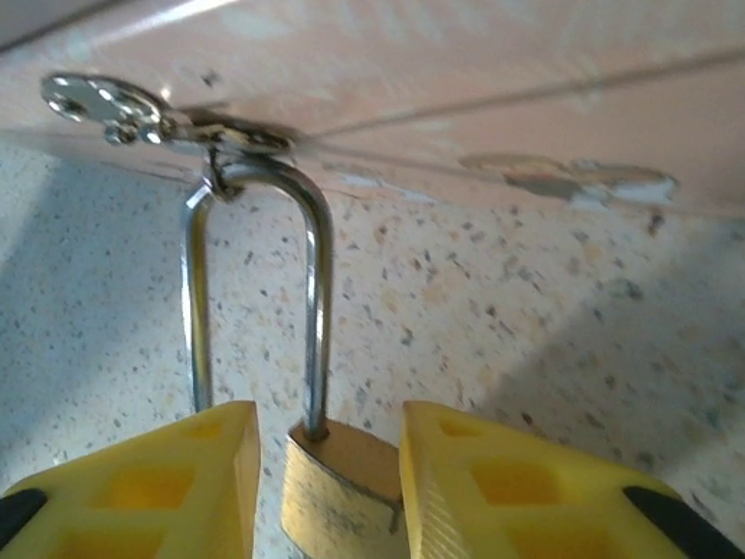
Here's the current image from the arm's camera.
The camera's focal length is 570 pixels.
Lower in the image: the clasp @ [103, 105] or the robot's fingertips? the robot's fingertips
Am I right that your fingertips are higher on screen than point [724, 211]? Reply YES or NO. NO
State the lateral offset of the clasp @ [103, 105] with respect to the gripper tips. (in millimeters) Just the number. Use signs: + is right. -29
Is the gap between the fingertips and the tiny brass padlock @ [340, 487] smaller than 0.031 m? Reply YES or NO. YES
